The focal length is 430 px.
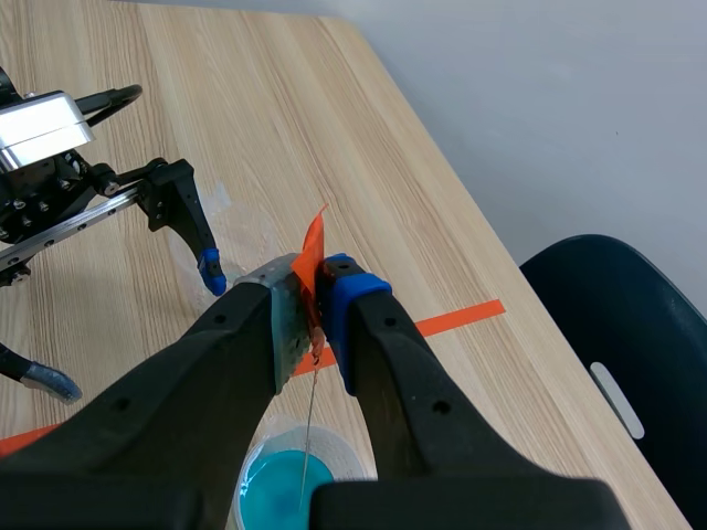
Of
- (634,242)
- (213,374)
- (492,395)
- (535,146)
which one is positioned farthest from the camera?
(634,242)

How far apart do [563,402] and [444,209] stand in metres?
0.30

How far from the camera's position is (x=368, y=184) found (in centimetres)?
61.2

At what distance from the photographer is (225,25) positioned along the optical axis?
0.73 metres

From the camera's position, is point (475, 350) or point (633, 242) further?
point (633, 242)

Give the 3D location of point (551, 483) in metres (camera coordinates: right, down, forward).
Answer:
(0.020, 0.023, 0.045)

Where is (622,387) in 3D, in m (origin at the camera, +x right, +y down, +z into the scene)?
(0.356, 0.169, 0.580)

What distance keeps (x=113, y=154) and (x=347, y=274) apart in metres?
0.52

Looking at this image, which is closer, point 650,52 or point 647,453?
point 647,453

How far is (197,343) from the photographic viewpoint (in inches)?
3.06

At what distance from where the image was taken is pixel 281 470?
0.37 metres

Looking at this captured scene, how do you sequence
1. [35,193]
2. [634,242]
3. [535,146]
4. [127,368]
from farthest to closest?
[634,242] → [535,146] → [127,368] → [35,193]

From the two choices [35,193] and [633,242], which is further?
[633,242]

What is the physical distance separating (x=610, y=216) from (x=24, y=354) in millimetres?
1144

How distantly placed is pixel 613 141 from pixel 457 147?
1.074ft

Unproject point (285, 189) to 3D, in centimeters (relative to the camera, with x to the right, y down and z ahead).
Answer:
(-9.7, -9.6, 56.6)

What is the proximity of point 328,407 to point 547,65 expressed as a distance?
2.558 feet

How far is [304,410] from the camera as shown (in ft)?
1.37

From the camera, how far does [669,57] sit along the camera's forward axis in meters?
0.76

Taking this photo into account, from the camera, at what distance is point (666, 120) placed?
83.0 cm

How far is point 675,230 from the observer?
101.2 cm

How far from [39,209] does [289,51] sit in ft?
1.95

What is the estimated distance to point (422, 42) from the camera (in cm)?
85.8
